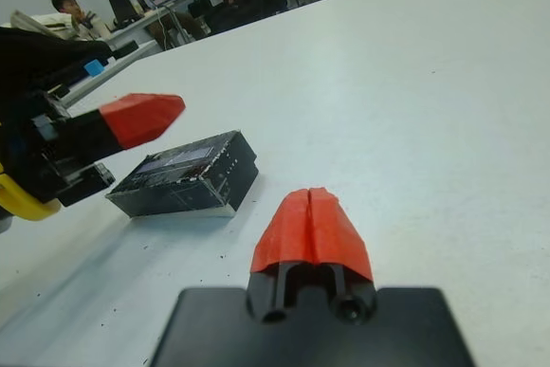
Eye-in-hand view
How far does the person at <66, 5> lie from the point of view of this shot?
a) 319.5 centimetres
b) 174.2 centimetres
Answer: b
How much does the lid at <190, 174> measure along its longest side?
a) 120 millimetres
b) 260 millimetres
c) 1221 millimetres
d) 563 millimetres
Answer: a
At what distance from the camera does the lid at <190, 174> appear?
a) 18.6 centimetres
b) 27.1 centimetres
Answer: a
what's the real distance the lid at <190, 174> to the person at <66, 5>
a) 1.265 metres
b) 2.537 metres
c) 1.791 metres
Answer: b
